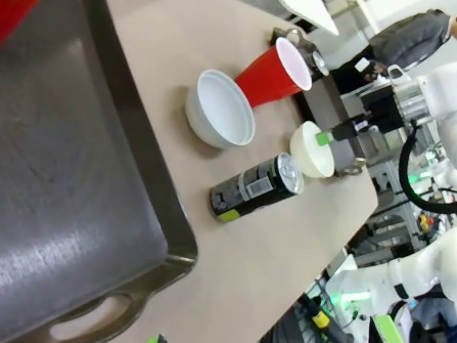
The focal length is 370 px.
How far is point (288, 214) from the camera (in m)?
0.662
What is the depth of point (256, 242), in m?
0.553
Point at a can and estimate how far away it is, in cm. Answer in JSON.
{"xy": [273, 180], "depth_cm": 41.1}
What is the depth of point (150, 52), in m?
0.484
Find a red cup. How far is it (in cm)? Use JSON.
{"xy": [278, 75], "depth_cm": 54.8}
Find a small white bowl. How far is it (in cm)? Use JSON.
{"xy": [219, 111], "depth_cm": 53.8}
